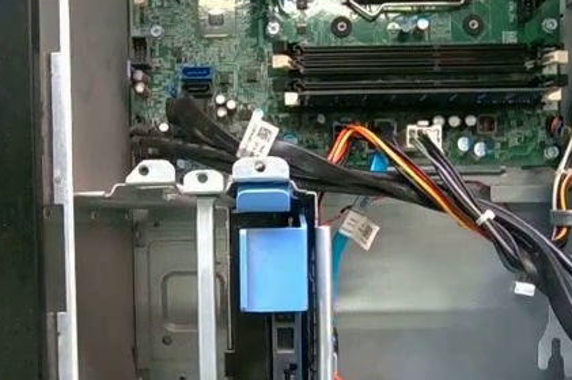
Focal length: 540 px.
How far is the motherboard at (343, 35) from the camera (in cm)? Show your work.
True span ≈ 24.3 cm
Opposite edges: (132, 35), (560, 35)
Apparent span = 560 − 132 = 428 px
Distance = focal length × true span ÷ apparent span = 540 × 24.3 ÷ 428 = 30.7 cm
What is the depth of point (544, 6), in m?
0.302
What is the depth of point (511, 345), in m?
0.326
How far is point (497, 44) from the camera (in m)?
0.298
